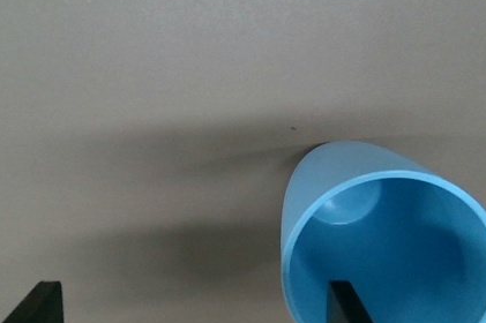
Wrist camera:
Q: Relative move from jaws to the cup at (359, 197) (millimeters)? Number only. Count right and down and forward as positive.
A: (+86, -12, +87)
